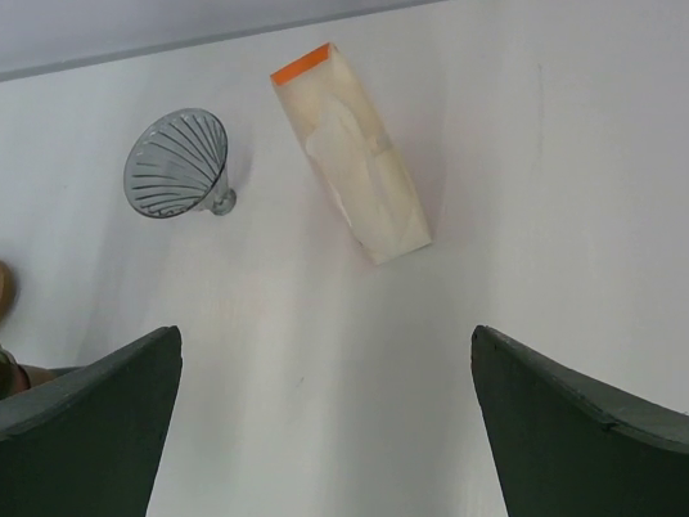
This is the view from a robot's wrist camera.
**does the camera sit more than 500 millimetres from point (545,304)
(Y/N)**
N

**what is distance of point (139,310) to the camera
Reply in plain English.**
The scene depth at point (139,310) is 506 millimetres.

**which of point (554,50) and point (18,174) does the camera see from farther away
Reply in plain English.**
Comparing point (554,50) with point (18,174), the object at greater depth is point (18,174).

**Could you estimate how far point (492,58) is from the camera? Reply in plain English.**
The estimated depth of point (492,58) from the camera is 478 millimetres.

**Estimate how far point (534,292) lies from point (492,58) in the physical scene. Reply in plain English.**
The Euclidean distance from point (492,58) to point (534,292) measures 229 millimetres.

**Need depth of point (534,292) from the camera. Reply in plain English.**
Point (534,292) has a depth from the camera of 395 millimetres.

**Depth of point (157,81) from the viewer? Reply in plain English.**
The picture puts point (157,81) at a depth of 614 millimetres.

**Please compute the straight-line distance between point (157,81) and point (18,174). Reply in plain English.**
Straight-line distance, point (157,81) to point (18,174): 223 millimetres.

